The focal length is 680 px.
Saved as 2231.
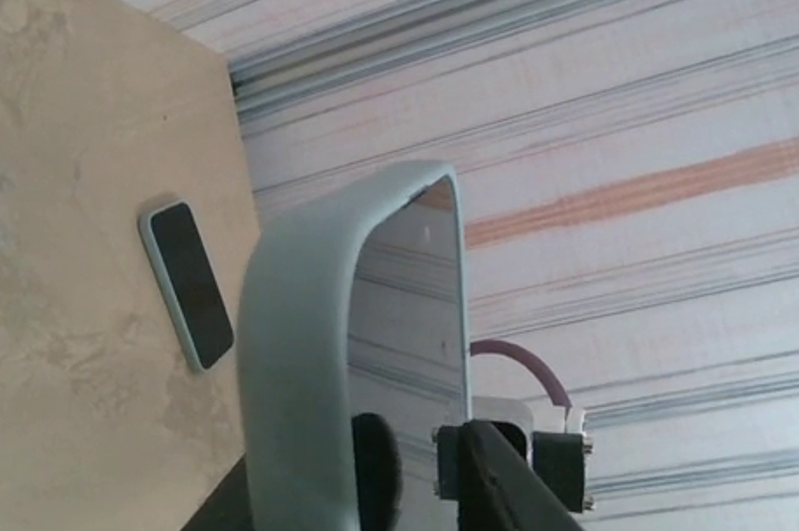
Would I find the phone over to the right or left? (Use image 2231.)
left
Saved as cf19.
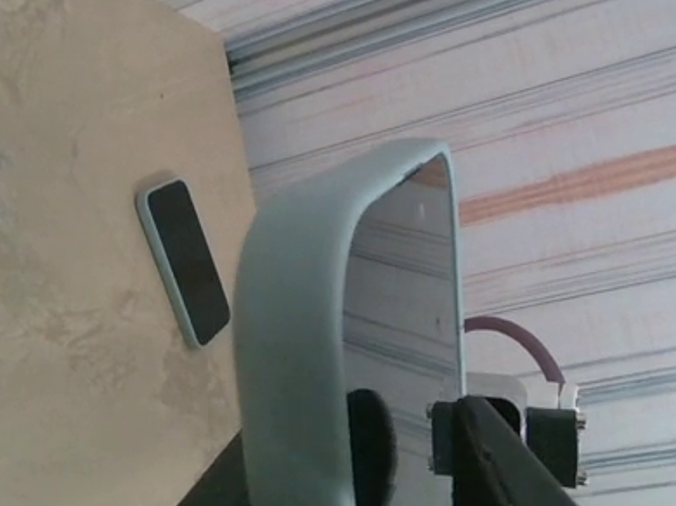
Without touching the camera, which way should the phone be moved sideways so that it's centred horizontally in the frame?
right
